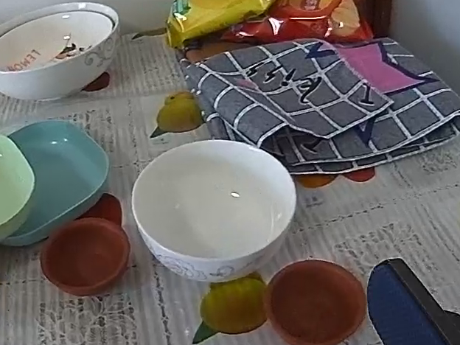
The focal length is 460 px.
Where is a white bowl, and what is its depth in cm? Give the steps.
Pixel: (213, 205)
Opposite edges: (132, 211), (293, 211)
Apparent size = 293 - 132 = 161 px
True size ≈ 12.1 cm
Depth = focal length · true size / apparent size = 460 · 12.1 / 161 = 34.6 cm
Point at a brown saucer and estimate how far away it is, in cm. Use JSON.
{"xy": [86, 254], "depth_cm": 35.8}
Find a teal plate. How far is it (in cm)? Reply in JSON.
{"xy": [65, 158], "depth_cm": 46.5}
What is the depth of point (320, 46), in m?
0.505
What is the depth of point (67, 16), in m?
0.646
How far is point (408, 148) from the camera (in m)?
0.415
